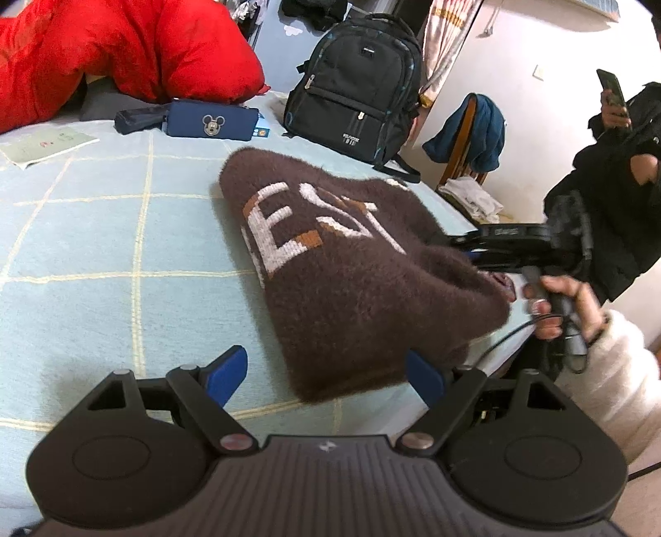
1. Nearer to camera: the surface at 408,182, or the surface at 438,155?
the surface at 408,182
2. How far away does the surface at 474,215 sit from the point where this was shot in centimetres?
117 centimeters
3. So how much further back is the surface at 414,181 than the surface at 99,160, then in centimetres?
43 centimeters
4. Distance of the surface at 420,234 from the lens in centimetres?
37 centimeters
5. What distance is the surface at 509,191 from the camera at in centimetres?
145 centimeters
